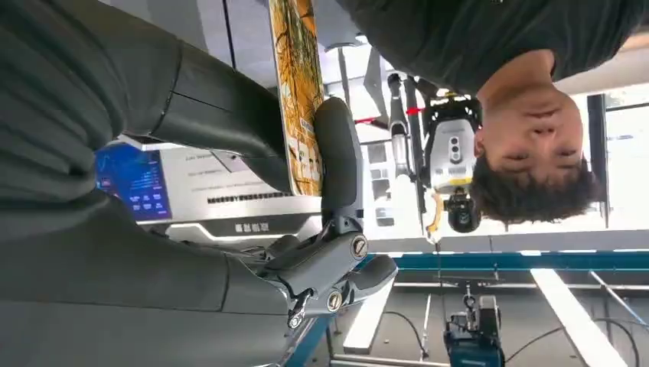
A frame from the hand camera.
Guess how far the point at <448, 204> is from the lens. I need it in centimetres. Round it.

182

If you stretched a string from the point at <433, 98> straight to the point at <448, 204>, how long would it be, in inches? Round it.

23

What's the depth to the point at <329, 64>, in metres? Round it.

3.93

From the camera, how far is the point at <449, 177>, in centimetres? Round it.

166

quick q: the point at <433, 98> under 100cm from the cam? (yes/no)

No

